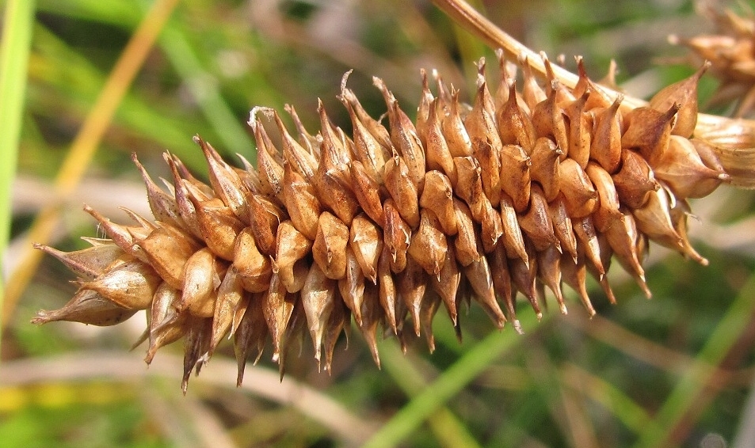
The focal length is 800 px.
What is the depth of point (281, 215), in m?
0.035
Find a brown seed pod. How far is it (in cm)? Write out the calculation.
Pixel: (406, 215)
Endpoints: (34, 320), (744, 143)
Span in pixels = √((744 − 34)² + (320 − 143)²) = 732 px
True span ≈ 3.2 cm
Depth = focal length × true span ÷ span in pixels = 800 × 3.2 ÷ 732 = 3.5 cm
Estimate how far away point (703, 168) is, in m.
0.034
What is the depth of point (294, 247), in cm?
3.4
